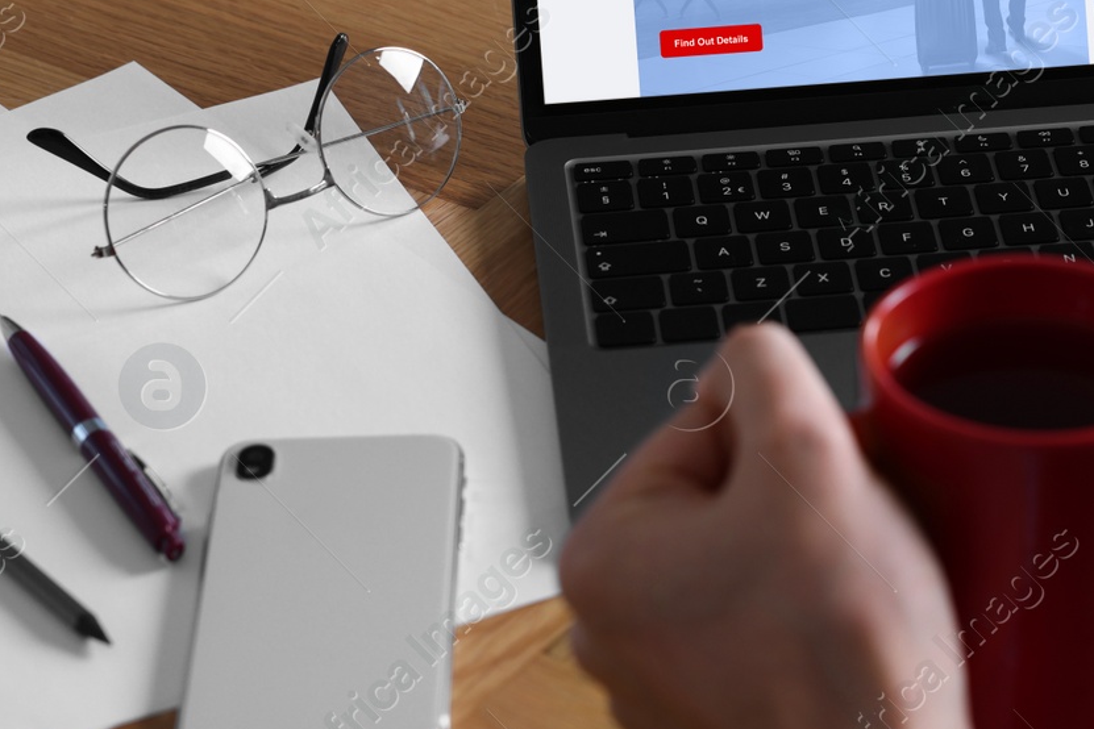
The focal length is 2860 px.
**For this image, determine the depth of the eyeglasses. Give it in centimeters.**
91 cm, roughly.

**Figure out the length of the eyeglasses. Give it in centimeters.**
Probably 13 cm.

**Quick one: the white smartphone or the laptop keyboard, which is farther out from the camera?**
That's the laptop keyboard.

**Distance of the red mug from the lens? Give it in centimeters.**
I'd say 65 cm.

